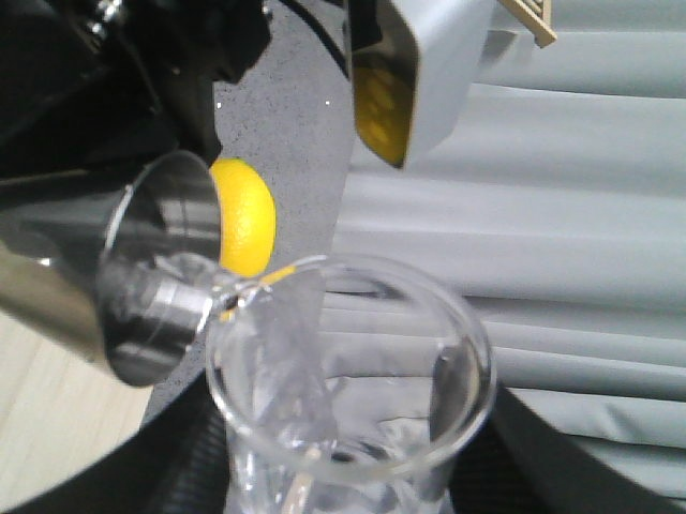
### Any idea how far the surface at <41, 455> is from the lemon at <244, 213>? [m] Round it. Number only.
0.15

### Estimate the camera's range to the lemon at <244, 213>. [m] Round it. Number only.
0.29

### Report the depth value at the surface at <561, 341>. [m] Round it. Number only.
0.59

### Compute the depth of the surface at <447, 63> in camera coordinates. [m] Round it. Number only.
0.11

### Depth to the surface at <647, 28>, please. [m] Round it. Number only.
0.79

